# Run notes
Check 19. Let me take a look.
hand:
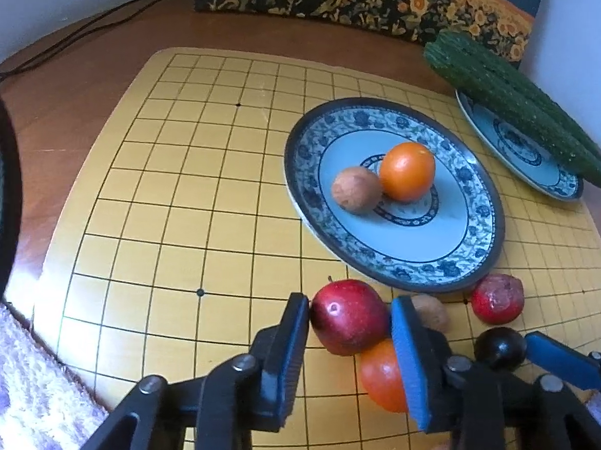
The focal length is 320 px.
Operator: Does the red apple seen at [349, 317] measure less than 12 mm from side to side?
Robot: no
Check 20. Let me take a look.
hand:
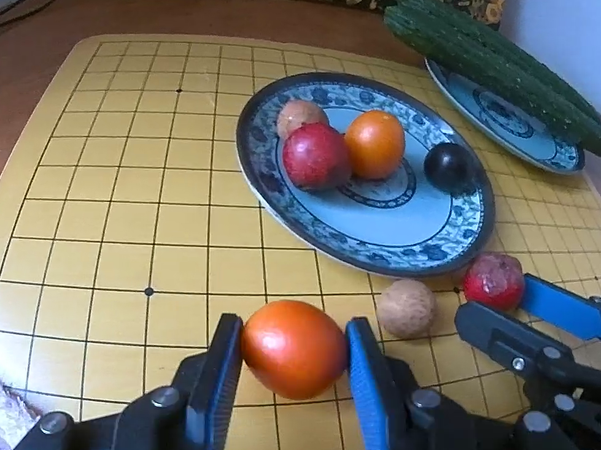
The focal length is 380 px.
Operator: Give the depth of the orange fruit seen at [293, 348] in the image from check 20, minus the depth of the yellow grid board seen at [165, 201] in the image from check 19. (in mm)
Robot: -43 mm
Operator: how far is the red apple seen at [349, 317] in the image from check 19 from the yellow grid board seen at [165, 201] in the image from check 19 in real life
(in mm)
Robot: 112 mm
